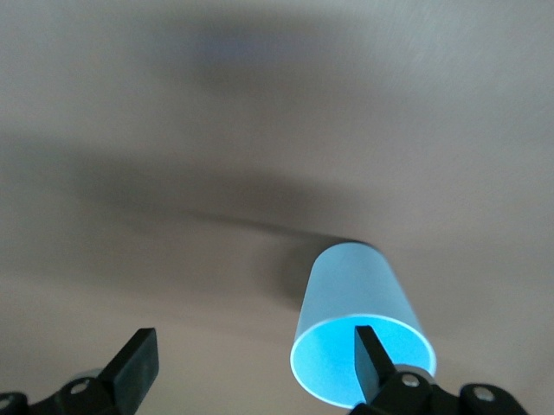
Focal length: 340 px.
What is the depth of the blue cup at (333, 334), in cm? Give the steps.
Physical size ~ 7.5 cm
Edge pixels: (290, 357), (406, 298)
Apparent size = sqrt((406 - 290)**2 + (357 - 298)**2) = 130 px
Depth = focal length * physical size / apparent size = 340 * 7.5 / 130 = 19.6 cm
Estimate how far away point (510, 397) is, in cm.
9.5
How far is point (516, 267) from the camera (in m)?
0.235
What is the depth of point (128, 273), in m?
0.284
